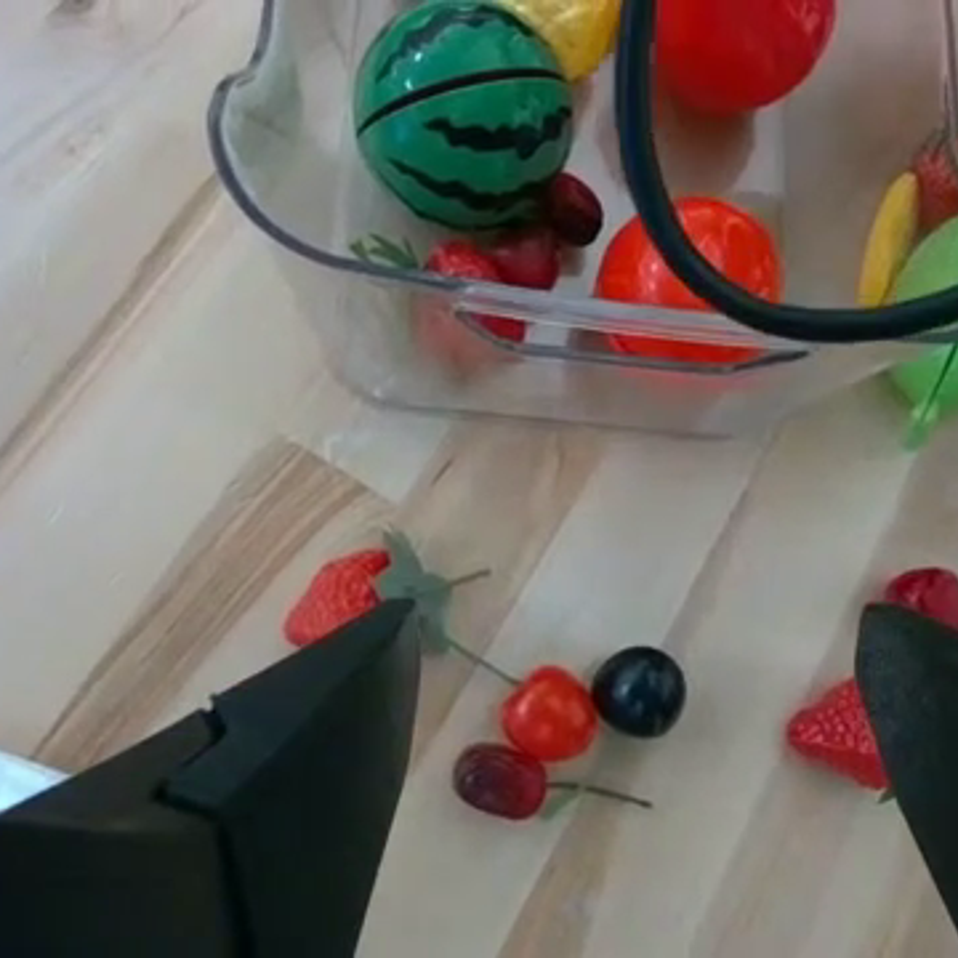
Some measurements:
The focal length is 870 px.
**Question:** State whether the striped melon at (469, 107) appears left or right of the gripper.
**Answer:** Left.

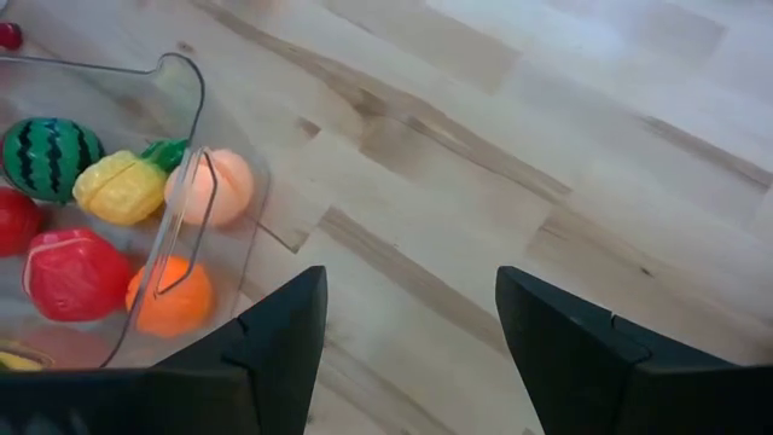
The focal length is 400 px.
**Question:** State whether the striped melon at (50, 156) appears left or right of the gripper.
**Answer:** Left.

